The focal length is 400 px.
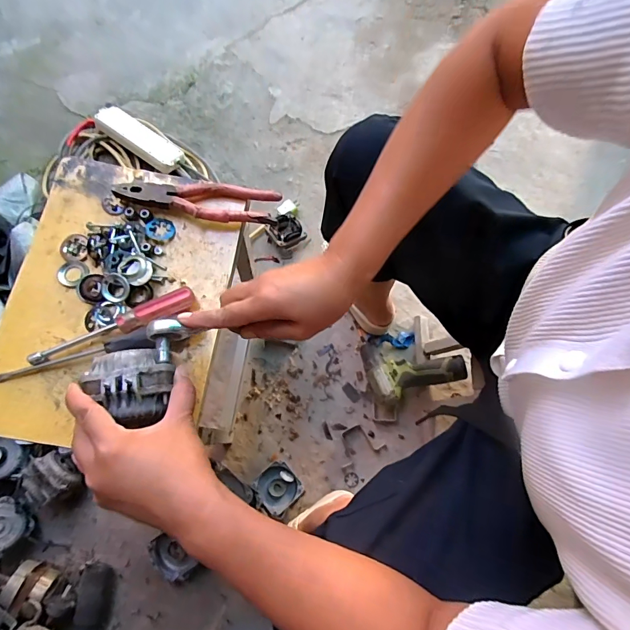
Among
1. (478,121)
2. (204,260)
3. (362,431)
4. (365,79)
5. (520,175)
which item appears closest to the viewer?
(478,121)

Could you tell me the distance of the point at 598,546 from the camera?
20.8cm

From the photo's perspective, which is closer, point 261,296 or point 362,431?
point 261,296

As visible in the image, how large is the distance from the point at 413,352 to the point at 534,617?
681mm

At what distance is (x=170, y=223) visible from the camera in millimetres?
486

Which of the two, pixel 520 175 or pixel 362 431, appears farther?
pixel 520 175

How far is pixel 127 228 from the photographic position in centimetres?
47.2

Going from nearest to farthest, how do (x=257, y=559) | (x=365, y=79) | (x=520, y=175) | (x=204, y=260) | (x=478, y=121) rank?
1. (x=257, y=559)
2. (x=478, y=121)
3. (x=204, y=260)
4. (x=520, y=175)
5. (x=365, y=79)

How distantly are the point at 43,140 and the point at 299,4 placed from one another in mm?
878

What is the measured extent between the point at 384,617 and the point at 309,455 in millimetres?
565

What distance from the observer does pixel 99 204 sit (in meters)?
0.481

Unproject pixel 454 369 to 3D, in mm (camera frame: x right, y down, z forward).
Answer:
(279, 110, 799)

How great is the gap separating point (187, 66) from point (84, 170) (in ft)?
2.823

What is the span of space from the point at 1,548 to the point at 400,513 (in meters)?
0.719

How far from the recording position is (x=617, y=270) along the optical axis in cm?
22.1

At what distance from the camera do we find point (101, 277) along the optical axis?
0.446 meters

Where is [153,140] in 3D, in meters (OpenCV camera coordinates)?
(-0.397, -0.427, 0.985)

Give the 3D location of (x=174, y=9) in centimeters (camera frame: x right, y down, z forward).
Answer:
(-42.6, -92.2, 122.3)

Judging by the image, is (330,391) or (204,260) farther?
(330,391)

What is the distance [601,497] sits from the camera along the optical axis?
0.211 metres

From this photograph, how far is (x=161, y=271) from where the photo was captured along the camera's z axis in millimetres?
465

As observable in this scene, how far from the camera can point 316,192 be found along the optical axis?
3.368 feet

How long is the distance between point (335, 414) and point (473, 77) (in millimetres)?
675
